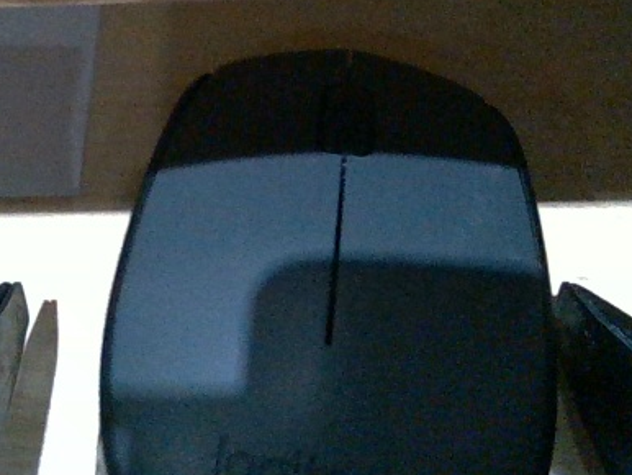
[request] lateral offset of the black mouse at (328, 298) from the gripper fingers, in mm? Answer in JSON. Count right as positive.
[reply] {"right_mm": 6}
